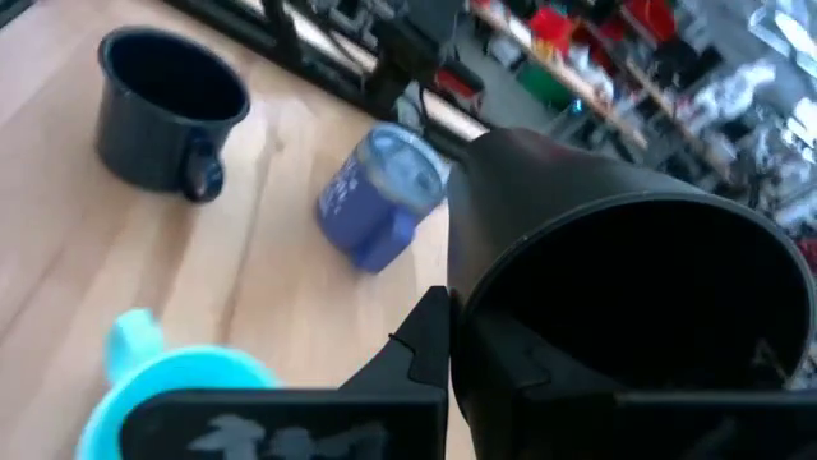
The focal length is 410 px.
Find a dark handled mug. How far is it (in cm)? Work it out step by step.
Position in the image: (183, 78)
Edges: (138, 185), (186, 40)
Apparent span = √((186 − 138)² + (185 − 40)²) = 153 px
Real span ≈ 12.1 cm
Distance from the camera = focal length × real span / apparent span = 410 × 12.1 / 153 = 32.4 cm
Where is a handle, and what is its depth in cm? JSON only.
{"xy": [134, 336], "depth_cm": 20.0}
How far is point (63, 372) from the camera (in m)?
0.237
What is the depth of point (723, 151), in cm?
326.5
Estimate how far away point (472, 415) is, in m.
0.083
